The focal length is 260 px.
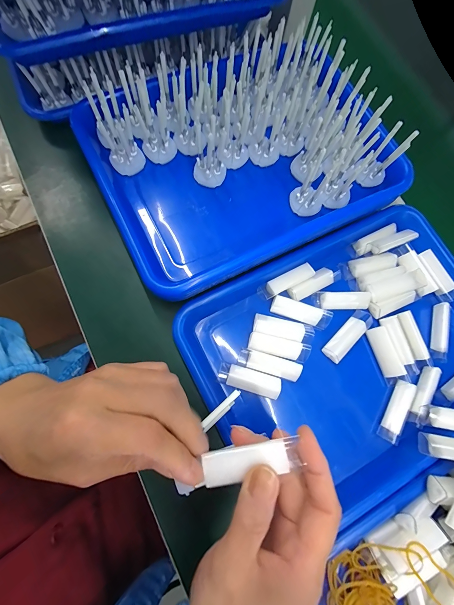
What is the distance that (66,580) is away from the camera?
18.4 centimetres

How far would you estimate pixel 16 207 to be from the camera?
53.9cm

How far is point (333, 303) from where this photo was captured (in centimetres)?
30.3

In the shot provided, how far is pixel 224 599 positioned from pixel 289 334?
205mm

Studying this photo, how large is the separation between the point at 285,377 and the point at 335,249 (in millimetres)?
166

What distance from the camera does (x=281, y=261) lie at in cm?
29.2

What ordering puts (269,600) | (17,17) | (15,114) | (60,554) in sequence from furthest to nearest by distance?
(15,114)
(17,17)
(60,554)
(269,600)

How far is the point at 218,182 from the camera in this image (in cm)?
30.4

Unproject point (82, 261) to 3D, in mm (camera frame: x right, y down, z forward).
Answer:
(-167, -48, 300)

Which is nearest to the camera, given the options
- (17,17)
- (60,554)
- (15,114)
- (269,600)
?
(269,600)

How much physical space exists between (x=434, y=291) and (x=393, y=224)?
0.09m

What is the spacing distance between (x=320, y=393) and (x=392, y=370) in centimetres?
8.3

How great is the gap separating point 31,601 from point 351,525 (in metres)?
0.24

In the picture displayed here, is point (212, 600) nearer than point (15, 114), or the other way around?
point (212, 600)

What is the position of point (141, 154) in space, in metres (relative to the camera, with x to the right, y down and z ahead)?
(-0.098, -0.169, 0.298)

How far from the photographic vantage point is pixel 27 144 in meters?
0.33

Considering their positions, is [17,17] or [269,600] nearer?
[269,600]

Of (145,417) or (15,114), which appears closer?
(145,417)

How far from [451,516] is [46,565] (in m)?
0.32

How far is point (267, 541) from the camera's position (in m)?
0.17

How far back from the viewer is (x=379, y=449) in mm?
272

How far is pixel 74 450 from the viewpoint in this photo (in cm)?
14.1

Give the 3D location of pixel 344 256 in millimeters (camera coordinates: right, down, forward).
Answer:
(146, -58, 322)
